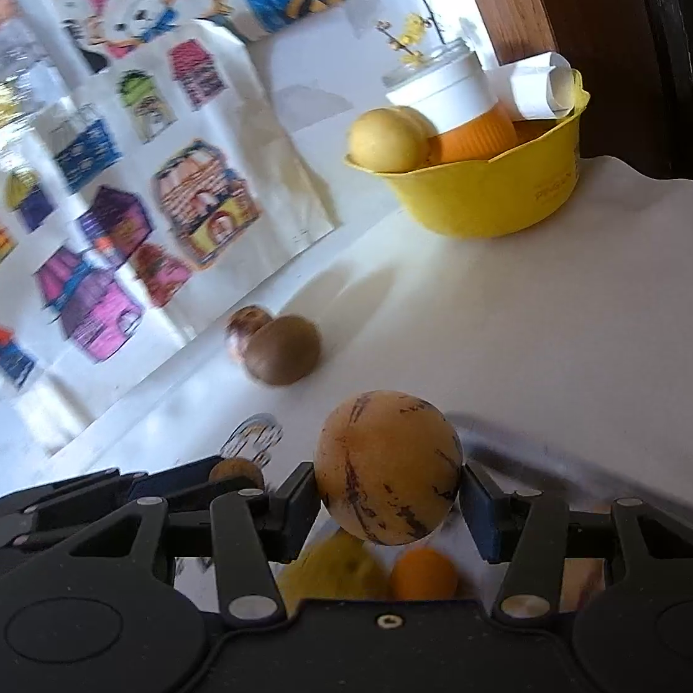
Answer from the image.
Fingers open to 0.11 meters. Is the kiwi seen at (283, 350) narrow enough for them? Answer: yes
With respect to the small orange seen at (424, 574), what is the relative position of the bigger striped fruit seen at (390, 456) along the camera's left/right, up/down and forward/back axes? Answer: 0.016 meters left / 0.073 meters up / 0.077 meters back
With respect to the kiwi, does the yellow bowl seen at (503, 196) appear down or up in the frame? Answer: up
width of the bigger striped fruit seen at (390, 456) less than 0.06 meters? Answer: yes
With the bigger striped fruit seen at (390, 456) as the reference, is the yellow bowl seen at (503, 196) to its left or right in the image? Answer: right
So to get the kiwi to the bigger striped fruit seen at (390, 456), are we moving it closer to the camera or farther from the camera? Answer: closer
